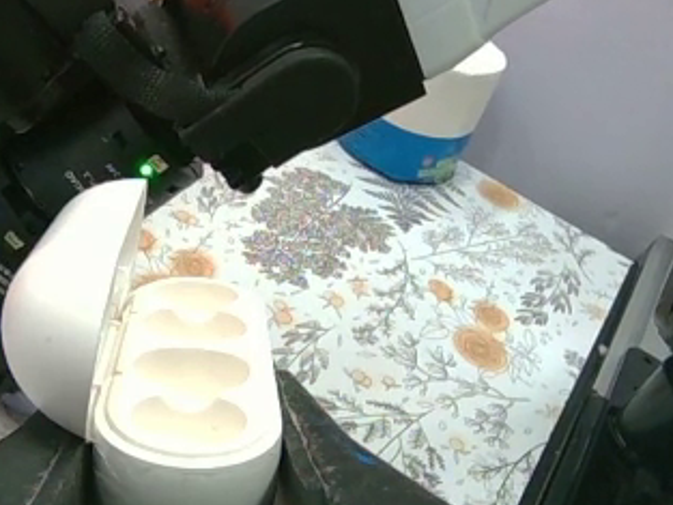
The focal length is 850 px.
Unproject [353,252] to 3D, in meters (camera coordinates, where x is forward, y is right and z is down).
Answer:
(0.623, 0.011, 0.000)

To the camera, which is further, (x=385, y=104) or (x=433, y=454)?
(x=433, y=454)

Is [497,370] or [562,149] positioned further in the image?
[562,149]

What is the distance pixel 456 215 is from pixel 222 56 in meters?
0.48

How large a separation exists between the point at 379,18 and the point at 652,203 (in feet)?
1.96

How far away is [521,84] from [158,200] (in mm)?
570

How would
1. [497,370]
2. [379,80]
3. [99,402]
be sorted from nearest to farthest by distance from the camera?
[99,402] < [379,80] < [497,370]

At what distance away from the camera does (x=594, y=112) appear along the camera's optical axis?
783 millimetres

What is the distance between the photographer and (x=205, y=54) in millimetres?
264

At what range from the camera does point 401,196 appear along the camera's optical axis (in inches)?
27.89

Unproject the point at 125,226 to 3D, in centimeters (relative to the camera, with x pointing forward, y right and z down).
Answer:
(12.2, -3.1, -0.4)

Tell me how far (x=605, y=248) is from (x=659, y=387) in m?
0.25

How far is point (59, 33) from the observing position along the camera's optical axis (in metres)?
0.24

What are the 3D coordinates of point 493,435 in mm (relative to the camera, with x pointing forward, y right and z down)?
(533, 94, 112)

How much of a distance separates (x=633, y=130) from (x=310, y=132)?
22.71 inches

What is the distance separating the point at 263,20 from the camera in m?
0.25

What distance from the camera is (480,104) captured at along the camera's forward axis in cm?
71.1

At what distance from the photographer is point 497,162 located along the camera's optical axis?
837 mm

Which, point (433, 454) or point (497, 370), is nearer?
point (433, 454)

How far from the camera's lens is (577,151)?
2.635 ft

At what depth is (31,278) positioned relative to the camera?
0.11 meters

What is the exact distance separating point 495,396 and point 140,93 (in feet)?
1.22

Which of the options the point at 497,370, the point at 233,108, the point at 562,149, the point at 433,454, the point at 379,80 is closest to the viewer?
the point at 233,108
